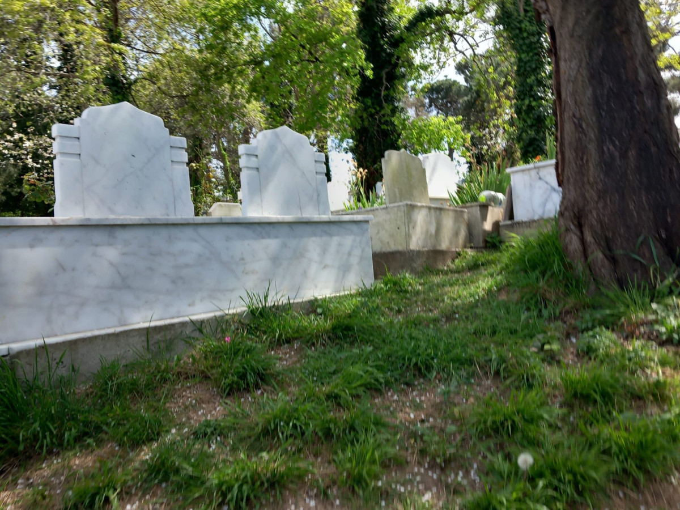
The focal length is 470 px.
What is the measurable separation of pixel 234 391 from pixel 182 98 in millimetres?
12768

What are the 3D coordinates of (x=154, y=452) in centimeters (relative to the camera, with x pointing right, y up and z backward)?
(-94, -101, -238)

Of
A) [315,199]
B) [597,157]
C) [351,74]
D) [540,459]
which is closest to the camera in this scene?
[540,459]

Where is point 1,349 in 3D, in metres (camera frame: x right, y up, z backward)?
(-2.15, -0.60, -2.97)

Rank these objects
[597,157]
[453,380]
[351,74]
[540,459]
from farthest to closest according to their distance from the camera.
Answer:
[351,74], [597,157], [453,380], [540,459]

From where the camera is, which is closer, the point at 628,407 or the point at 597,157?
the point at 628,407

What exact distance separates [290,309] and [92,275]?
5.38 ft

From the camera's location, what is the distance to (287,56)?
1219 centimetres

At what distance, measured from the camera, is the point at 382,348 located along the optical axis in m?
3.47

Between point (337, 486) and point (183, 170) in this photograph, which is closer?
point (337, 486)

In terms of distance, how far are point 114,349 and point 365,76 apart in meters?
10.1

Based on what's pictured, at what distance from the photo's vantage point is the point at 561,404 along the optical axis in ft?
8.31

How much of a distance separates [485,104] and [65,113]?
16.9 meters

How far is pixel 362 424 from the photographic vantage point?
252 cm

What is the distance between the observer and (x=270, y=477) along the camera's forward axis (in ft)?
7.01

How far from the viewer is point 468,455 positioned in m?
2.27

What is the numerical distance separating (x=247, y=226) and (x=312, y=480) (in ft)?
9.05

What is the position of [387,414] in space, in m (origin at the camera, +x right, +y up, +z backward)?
(0.27, -0.92, -2.70)

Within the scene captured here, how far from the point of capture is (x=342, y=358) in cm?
338

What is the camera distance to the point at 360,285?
5.36m

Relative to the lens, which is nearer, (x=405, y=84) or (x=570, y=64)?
(x=570, y=64)

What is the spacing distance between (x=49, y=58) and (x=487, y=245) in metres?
11.9

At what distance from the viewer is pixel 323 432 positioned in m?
2.50
